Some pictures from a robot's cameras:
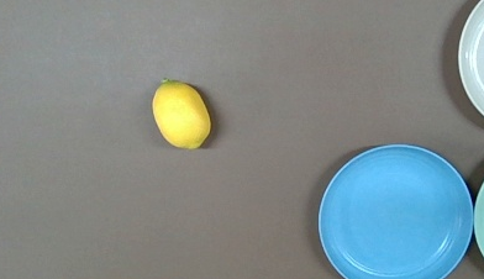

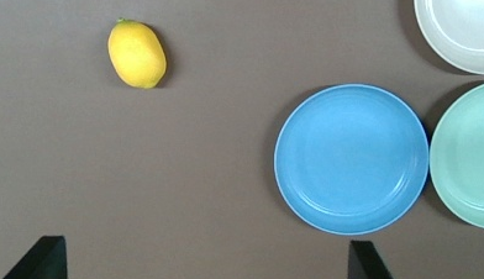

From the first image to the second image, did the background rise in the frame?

yes

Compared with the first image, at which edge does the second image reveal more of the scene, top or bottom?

bottom

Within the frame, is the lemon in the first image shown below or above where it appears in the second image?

below

